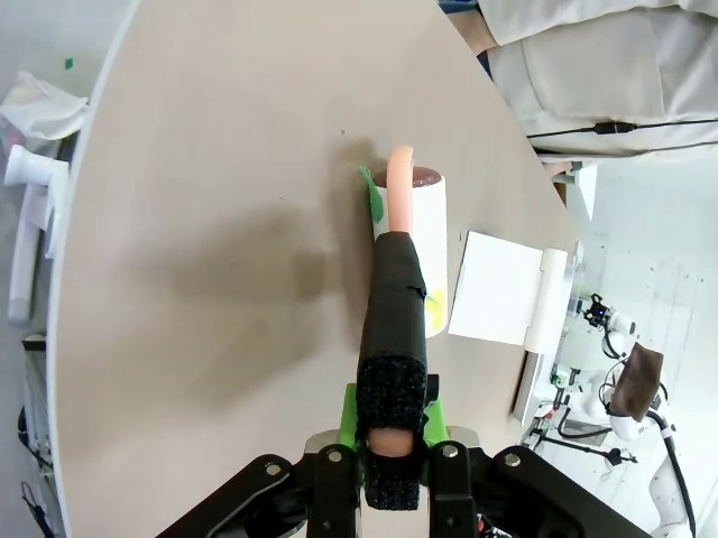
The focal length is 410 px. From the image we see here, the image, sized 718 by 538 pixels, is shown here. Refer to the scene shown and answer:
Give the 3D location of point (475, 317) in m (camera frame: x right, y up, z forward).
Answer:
(0.113, -0.042, 0.387)

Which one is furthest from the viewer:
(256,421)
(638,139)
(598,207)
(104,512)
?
(598,207)

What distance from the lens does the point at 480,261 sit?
1.265ft

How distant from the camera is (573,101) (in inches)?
20.92

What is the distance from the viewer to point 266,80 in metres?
0.169

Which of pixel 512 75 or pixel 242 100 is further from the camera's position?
pixel 512 75

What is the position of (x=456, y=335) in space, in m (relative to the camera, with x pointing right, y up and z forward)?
(0.100, -0.063, 0.412)

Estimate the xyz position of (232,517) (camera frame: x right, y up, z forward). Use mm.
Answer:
(-28, -54, 77)

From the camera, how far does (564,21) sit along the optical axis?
1.439 ft

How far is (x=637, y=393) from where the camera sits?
74.0cm

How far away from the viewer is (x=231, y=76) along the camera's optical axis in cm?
15.5

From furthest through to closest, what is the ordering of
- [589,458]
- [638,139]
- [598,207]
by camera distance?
[598,207], [589,458], [638,139]

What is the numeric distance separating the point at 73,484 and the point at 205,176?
14.4 cm

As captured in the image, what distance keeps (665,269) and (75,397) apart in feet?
13.275

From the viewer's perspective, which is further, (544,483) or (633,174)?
(633,174)

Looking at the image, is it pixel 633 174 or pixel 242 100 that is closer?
pixel 242 100

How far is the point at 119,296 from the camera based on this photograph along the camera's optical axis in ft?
0.449

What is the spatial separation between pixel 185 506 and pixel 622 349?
7.334 ft

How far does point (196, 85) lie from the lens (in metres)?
0.143

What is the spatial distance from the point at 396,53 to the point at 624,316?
2145mm

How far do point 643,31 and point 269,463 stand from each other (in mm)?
618

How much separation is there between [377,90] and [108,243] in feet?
0.589

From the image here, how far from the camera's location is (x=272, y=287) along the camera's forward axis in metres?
0.200
